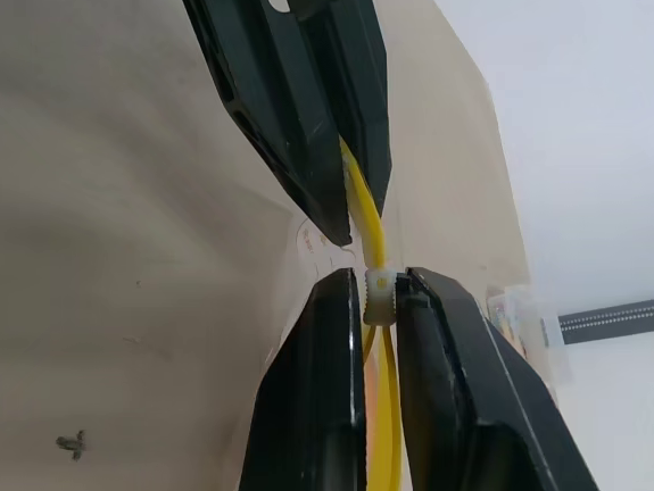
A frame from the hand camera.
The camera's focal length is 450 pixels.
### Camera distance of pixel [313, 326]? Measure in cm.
Around 7.3 centimetres

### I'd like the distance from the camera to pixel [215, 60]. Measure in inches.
Around 3.4 inches

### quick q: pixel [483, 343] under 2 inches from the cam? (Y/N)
N

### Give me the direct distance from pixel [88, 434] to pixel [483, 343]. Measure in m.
Around 0.121 metres

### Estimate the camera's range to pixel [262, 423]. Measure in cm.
Around 6.3 centimetres

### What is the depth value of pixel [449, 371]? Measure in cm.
Around 6.3 centimetres

